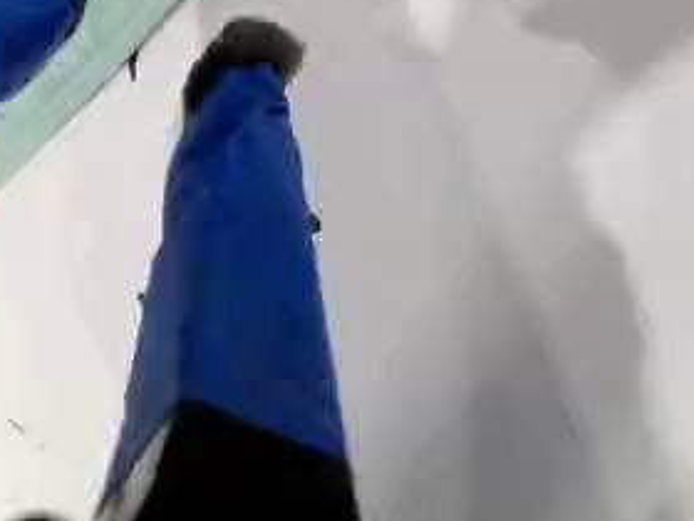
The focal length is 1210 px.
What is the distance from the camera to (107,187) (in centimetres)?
19.8

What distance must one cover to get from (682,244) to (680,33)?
0.027 metres

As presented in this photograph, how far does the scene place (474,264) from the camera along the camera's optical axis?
17.4 centimetres

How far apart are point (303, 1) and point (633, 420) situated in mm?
74

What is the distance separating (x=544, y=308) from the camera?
0.172 m

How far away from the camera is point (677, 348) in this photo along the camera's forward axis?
6.56 inches

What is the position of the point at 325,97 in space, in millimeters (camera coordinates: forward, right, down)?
(178, -3, -24)

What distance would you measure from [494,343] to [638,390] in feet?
0.063

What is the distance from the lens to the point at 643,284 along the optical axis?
16.6 centimetres

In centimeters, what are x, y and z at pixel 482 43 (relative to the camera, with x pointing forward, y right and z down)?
(16.8, 1.8, -3.0)

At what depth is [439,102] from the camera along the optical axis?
17.2cm

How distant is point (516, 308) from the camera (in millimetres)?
173

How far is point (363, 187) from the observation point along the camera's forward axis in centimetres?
17.8

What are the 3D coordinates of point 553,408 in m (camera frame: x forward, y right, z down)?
(0.174, 0.028, 0.020)

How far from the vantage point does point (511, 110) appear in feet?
0.551
